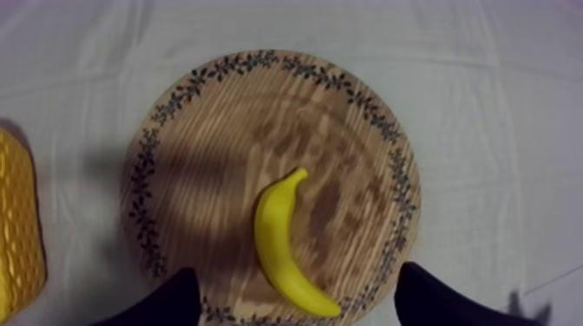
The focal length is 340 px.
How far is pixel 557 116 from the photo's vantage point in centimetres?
46.3

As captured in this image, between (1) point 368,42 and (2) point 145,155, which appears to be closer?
(2) point 145,155

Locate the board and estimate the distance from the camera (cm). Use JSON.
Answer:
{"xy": [209, 147], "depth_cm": 37.0}

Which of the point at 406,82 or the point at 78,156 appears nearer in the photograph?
the point at 78,156

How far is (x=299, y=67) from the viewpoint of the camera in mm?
400

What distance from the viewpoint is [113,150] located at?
0.35 meters

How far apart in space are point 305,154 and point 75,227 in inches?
11.35

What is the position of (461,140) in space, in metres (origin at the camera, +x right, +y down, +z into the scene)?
(0.234, -0.036, 0.419)

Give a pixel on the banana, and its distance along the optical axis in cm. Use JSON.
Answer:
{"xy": [282, 237], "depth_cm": 35.3}

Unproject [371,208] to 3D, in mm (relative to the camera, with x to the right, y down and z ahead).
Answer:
(95, 50, 385)

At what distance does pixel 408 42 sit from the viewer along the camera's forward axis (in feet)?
1.41

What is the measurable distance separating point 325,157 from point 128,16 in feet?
1.02

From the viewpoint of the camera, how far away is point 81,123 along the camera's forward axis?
344 millimetres

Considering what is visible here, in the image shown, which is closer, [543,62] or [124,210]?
[124,210]

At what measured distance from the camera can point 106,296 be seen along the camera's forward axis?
1.072 ft

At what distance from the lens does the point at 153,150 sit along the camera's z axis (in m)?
0.35

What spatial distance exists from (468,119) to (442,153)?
7.5 centimetres

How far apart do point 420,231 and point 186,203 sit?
0.920 feet

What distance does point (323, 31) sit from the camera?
413mm
